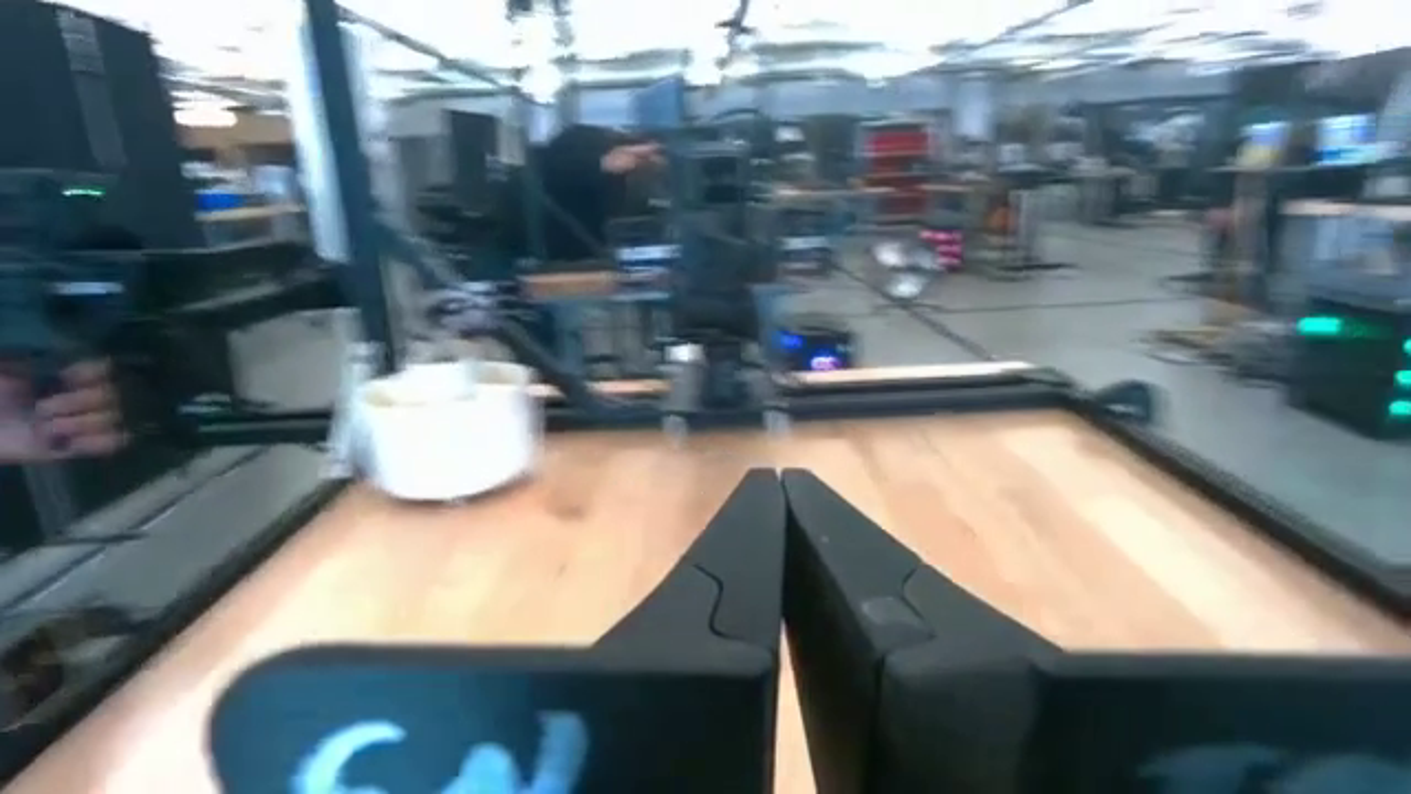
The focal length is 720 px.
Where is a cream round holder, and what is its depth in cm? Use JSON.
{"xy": [448, 420], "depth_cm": 57.1}
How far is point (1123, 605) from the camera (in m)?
0.424
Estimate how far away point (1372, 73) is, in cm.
282.7
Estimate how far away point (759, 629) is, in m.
0.062
